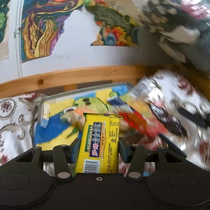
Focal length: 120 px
The knotty pine rail at x=59, y=79 is at a depth of 39.5 cm.
The estimated depth of the spot at pixel x=117, y=118 from the camera is 16.0 cm.
Seen from the camera, the spot at pixel x=28, y=166 lies at a depth of 5.5 cm.
The z-distance from the camera to the spot at pixel x=178, y=106 is 33.2 cm.
How much farther the spot at pixel x=164, y=103 is than the spot at pixel x=156, y=16 from the camera: 10.3 cm.
From the lens, the spot at pixel x=51, y=187 is about 4.4 cm away.
